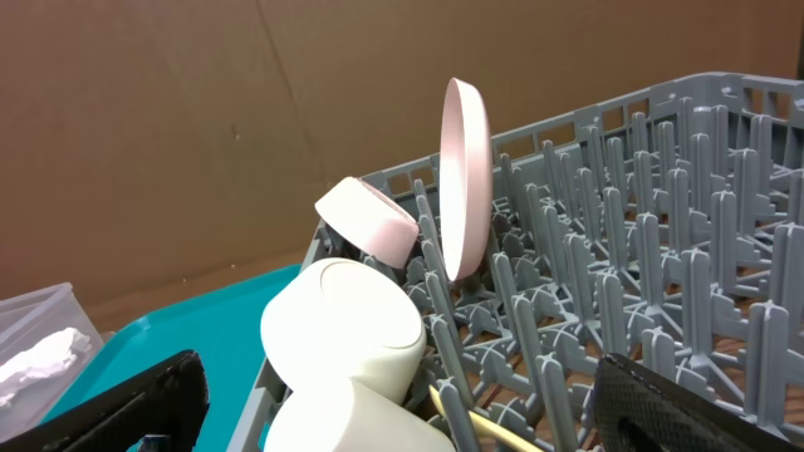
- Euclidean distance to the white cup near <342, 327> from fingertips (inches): 6.4
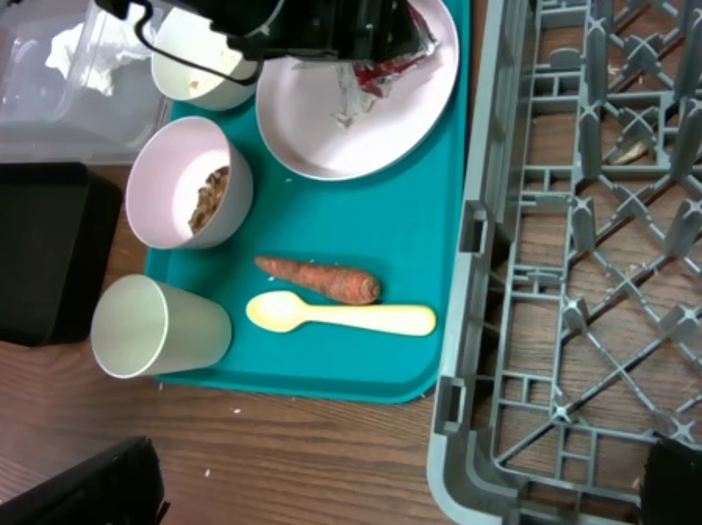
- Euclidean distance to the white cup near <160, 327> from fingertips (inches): 13.5
